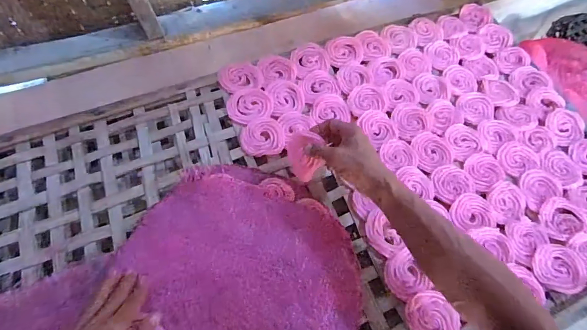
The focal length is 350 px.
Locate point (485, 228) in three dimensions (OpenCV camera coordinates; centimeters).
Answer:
(30.7, 10.2, 55.1)

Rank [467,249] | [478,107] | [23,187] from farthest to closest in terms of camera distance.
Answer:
[478,107] → [23,187] → [467,249]

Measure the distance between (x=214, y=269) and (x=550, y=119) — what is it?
25.56 inches

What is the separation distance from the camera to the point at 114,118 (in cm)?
59.4

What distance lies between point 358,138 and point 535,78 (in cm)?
46.4

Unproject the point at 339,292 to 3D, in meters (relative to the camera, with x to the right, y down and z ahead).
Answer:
(0.064, 0.176, 0.481)

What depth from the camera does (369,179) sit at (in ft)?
1.486

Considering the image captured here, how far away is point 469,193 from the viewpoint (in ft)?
1.895

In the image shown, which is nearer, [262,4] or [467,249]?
[467,249]

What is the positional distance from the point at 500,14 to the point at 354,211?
1.178 m

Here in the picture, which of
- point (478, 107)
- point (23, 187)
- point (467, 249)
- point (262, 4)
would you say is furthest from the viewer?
point (262, 4)

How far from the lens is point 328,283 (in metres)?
0.487

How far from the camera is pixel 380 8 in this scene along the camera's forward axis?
0.803 meters

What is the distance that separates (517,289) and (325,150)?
0.876 feet

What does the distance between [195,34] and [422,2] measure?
21.57 inches

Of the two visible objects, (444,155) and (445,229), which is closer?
(445,229)

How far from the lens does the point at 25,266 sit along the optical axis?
494mm

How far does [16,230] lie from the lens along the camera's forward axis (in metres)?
0.513

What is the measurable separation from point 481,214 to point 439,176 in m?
0.089

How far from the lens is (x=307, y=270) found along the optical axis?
0.494 meters

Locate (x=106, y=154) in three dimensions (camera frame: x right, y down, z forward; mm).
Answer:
(-308, -17, 581)

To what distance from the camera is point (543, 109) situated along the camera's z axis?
25.55 inches

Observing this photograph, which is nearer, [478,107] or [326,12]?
[478,107]
